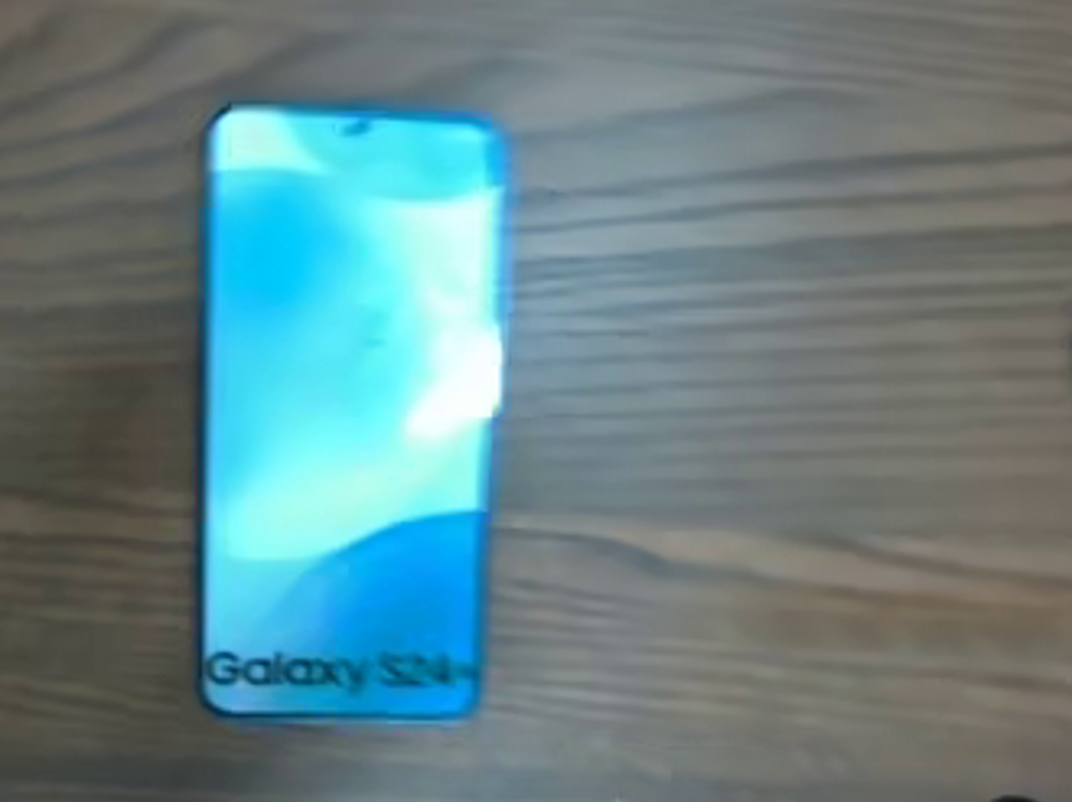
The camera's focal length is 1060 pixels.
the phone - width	7.5cm
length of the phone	15.6cm
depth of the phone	26.4cm
